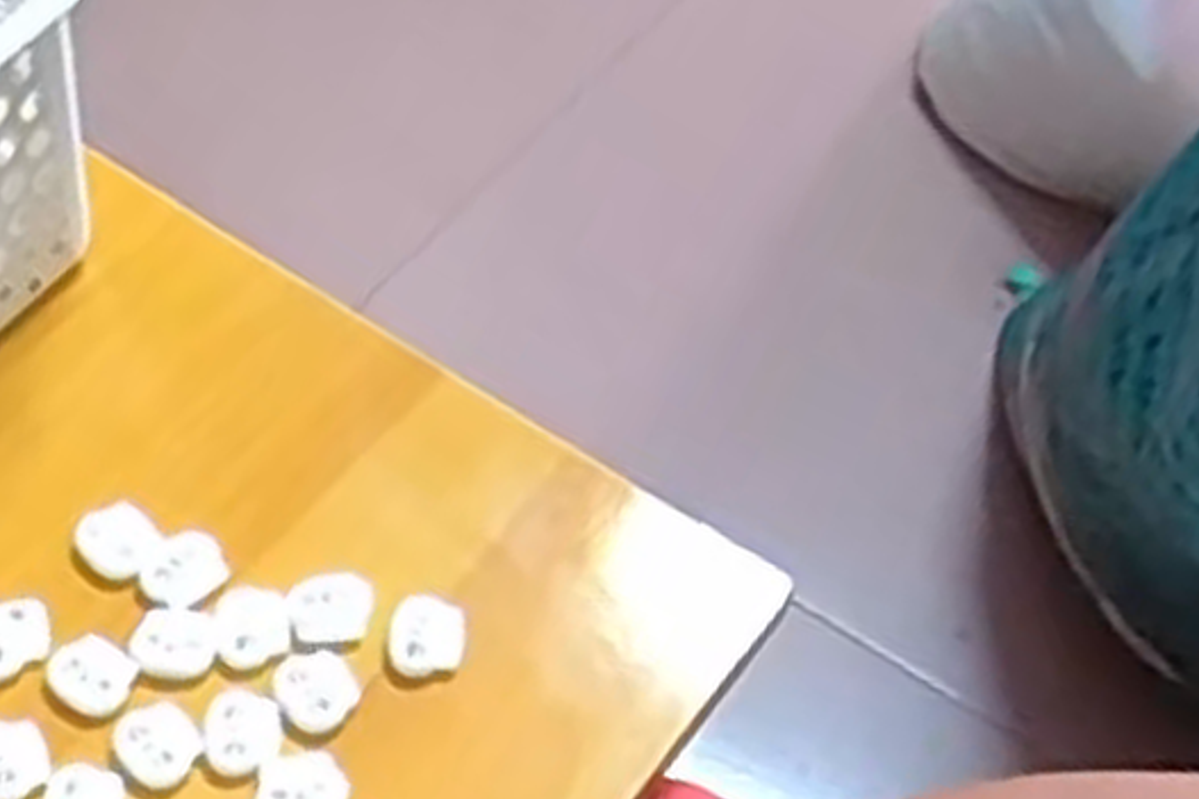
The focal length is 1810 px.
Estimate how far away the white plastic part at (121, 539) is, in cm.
48.9
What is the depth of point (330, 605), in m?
0.474
